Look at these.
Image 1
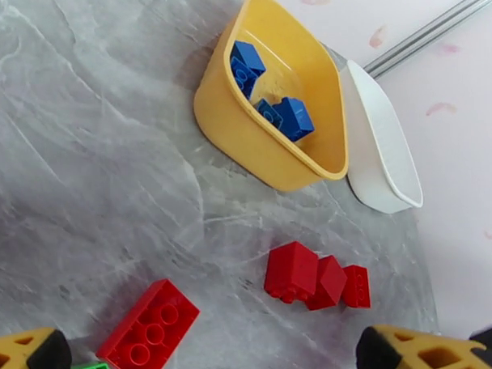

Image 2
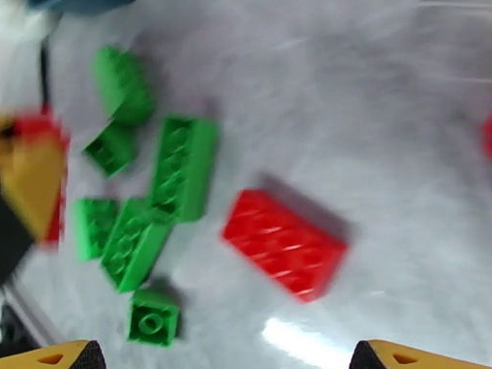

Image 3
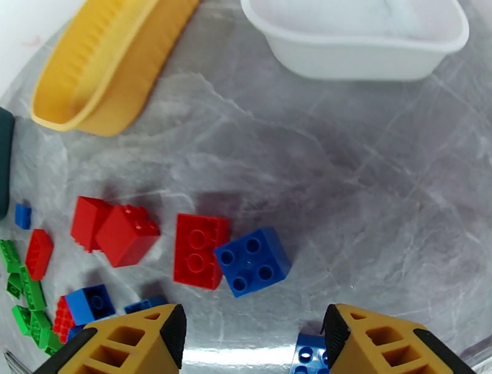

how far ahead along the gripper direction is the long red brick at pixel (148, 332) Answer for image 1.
About 6.6 centimetres.

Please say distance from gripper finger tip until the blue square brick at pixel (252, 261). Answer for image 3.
About 4.8 centimetres.

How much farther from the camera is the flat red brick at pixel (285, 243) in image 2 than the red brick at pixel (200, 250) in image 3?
2.6 centimetres.

